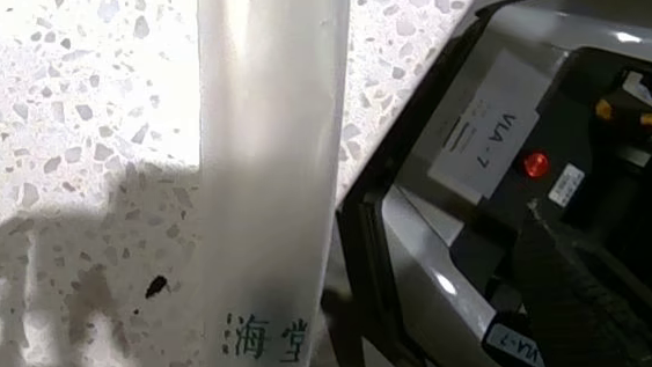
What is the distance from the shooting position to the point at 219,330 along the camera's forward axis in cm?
16.0

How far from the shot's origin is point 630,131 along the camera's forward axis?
0.92m

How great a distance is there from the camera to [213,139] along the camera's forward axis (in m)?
0.17

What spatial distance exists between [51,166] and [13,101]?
0.02 metres

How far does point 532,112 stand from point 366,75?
0.67 m

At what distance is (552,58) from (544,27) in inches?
1.36

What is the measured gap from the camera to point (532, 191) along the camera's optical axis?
2.717 ft

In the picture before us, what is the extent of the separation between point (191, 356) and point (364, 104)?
0.07 metres

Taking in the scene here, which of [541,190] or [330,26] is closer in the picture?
[330,26]

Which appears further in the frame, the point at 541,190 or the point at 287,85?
the point at 541,190

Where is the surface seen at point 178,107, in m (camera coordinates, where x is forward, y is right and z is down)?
(0.179, -0.035, -0.018)

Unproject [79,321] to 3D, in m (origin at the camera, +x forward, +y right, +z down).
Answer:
(0.175, -0.060, 0.033)

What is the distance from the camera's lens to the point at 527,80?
82.7cm

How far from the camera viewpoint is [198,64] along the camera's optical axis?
0.18 meters

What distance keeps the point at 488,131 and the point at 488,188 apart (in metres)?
0.06

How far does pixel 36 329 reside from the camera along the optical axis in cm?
17.3

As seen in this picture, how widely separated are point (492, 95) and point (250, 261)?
68.5 centimetres

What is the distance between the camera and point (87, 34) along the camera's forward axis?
6.92 inches

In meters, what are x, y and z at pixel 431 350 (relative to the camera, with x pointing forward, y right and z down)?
(0.853, 0.112, 0.184)

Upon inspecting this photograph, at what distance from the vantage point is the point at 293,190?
0.17 m

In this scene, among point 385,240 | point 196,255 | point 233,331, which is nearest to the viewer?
point 233,331

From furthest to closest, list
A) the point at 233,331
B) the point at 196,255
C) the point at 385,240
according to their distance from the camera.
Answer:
the point at 385,240 → the point at 196,255 → the point at 233,331
